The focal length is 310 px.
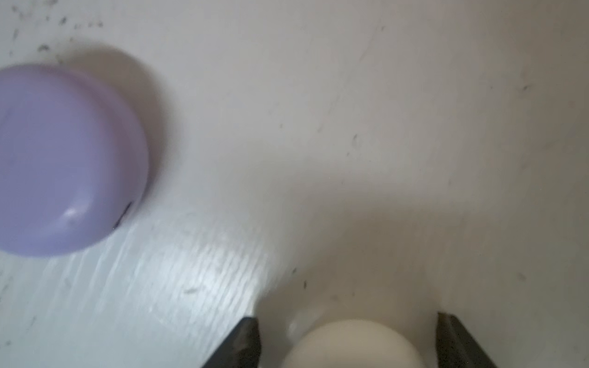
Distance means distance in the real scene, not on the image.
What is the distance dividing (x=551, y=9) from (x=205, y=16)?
106 millimetres

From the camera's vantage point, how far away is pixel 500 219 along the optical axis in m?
0.089

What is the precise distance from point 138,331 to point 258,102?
76 millimetres

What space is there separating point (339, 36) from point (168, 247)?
0.264 feet

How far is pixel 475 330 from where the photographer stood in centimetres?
9.3

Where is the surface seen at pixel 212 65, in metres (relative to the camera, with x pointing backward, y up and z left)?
(-0.098, 0.034, 0.024)

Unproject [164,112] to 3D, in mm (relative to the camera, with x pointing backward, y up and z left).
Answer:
(-101, 21, 39)

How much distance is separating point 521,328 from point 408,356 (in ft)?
0.137

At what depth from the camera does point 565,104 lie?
8.2cm

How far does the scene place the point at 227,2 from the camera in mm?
95

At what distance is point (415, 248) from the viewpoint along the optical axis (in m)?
0.094

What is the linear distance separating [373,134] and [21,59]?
0.359 feet

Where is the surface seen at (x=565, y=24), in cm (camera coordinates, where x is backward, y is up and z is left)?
(-8.0, 4.5, -8.3)

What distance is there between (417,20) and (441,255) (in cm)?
6.8

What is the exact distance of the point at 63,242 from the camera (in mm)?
93

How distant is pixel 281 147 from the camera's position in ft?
0.319

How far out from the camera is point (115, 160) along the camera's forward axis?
0.301 ft

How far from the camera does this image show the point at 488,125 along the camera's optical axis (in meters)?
0.087
